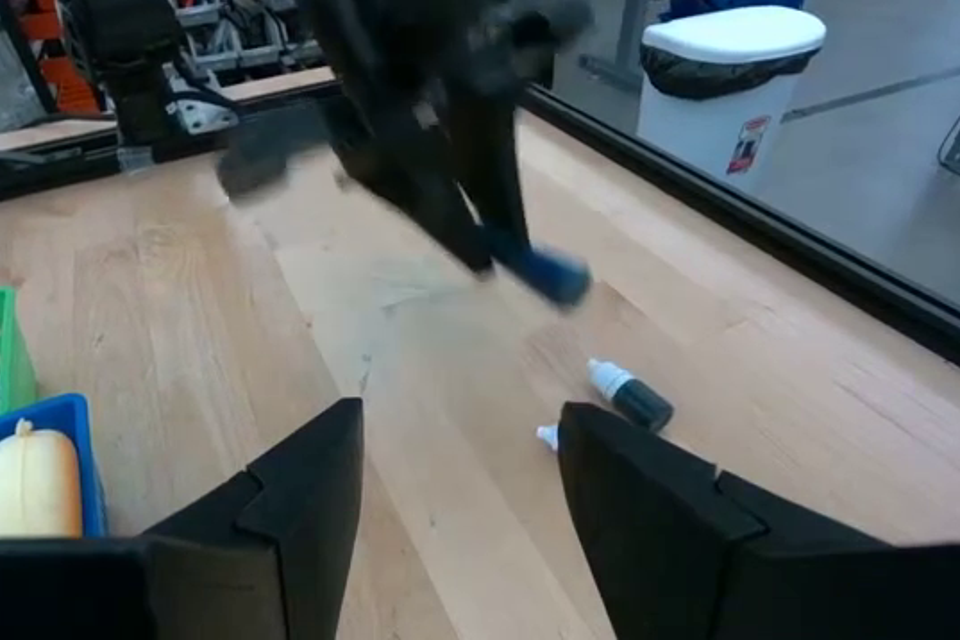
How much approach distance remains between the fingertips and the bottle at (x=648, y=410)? Around 0.149 m to go.
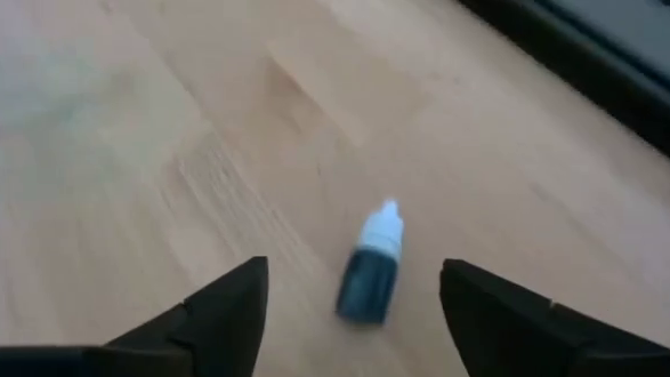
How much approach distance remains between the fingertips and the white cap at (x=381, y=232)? Around 0.040 m to go.
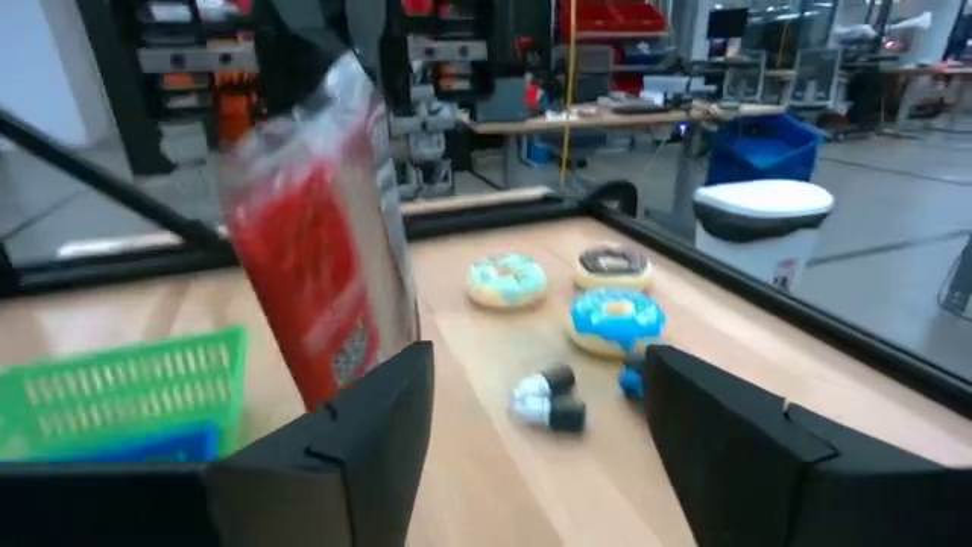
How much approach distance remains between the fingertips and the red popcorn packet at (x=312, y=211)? Around 0.041 m to go.
